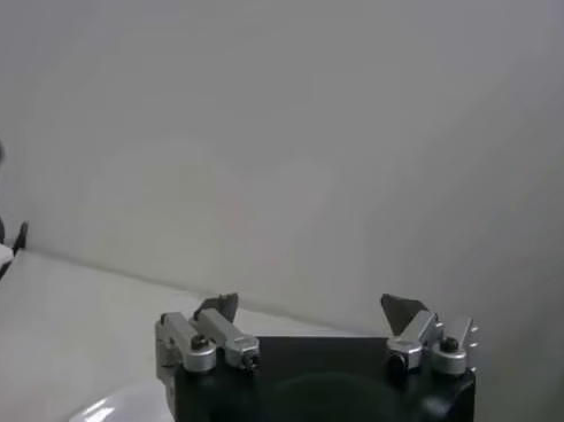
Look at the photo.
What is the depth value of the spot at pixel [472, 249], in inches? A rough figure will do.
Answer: 19
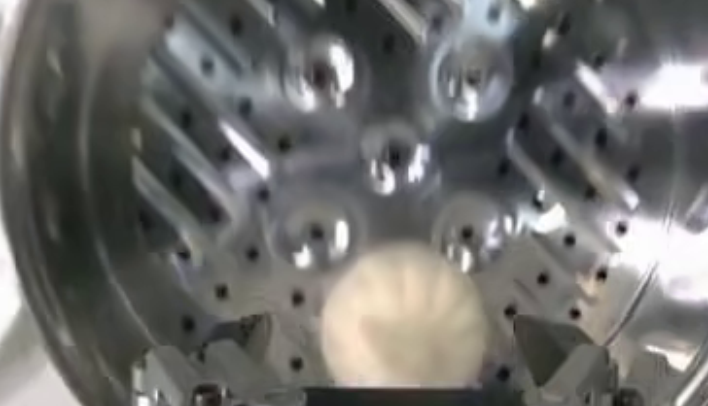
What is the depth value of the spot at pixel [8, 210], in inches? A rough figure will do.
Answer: 9
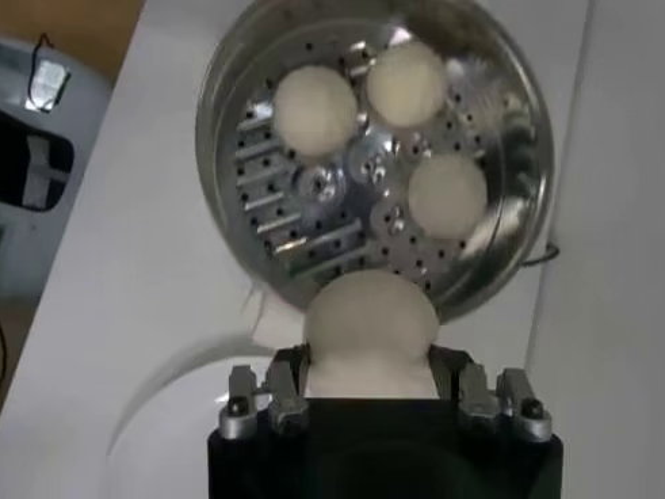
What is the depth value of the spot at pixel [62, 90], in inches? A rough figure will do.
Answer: 40
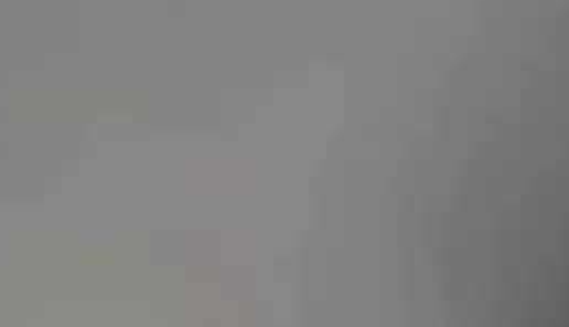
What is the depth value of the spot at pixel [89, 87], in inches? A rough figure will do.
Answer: 26
